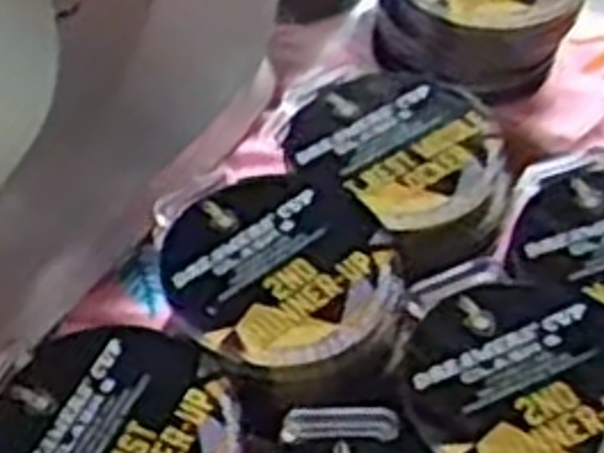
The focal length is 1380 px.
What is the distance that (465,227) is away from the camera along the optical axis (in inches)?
18.73

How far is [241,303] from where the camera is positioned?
1.420ft

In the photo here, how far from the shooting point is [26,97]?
42.9 centimetres

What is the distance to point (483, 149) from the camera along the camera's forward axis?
0.49 metres

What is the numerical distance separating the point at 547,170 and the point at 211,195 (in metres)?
0.12

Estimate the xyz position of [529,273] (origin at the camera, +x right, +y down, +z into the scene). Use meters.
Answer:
(0.072, 0.015, 0.452)

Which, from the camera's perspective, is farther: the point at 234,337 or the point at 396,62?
the point at 396,62

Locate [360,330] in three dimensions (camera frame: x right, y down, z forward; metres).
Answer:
(0.018, 0.032, 0.429)

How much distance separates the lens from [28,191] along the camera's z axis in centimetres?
44.5

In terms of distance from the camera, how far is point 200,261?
1.453 feet

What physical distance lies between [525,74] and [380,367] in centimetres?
18.1

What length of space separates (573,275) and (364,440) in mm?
98

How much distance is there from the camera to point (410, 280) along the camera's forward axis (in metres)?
0.44

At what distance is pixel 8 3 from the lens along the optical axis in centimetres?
42.5

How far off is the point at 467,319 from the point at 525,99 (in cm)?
14.7

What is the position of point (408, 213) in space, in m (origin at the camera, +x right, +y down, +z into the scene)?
(0.035, -0.004, 0.468)

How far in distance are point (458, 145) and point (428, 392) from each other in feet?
0.36

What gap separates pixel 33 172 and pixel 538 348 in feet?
0.55

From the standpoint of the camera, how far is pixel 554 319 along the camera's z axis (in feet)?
1.42

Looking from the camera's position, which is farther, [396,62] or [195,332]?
[396,62]
